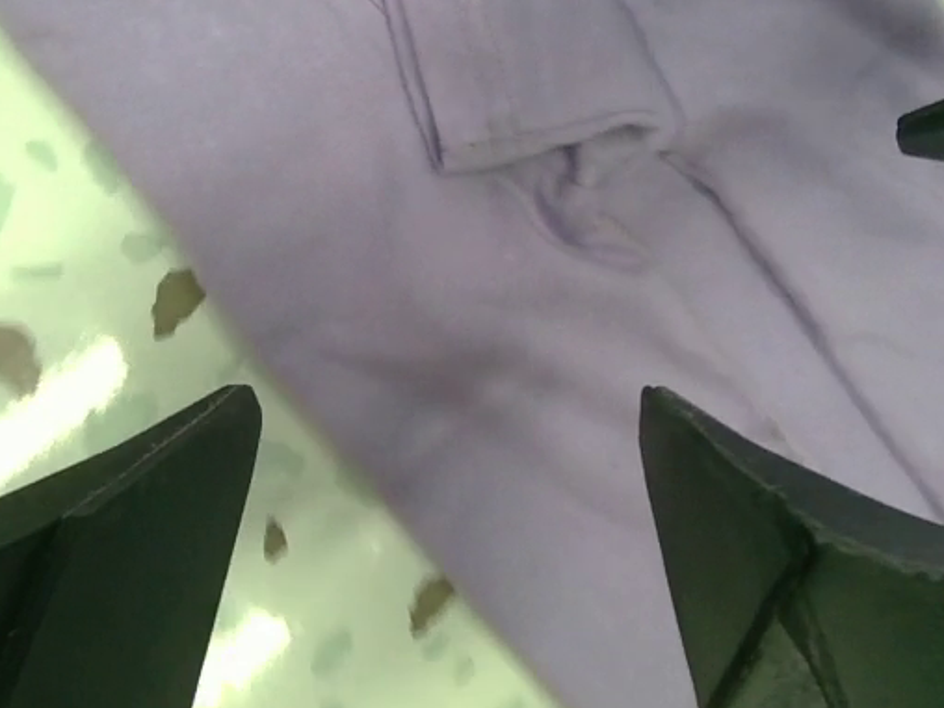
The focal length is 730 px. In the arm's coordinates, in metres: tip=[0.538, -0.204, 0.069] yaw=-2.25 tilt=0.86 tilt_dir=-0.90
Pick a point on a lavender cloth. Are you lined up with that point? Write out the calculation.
Lavender cloth: pixel (344, 47)
Going straight down, the gripper lands at: (407, 369)
Offset right in the picture ≈ -0.017 m
Offset up in the picture ≈ 0.085 m
Picture right, in the arm's axes = (cos(yaw), sin(yaw)) = (cos(-2.25), sin(-2.25)) = (-0.628, -0.778)
Picture up, in the arm's axes = (-sin(yaw), cos(yaw)) = (0.778, -0.628)
Move = offset right × picture right + offset up × picture up = -0.017 × (-0.628, -0.778) + 0.085 × (0.778, -0.628) = (0.077, -0.040) m
Target = tip + move = (0.538, -0.204) + (0.077, -0.040) = (0.615, -0.244) m
Distance to move = √(0.077² + (-0.040)²) = 0.087 m
Lined up (within 0.02 m)? 0.087 ≥ 0.02, so no
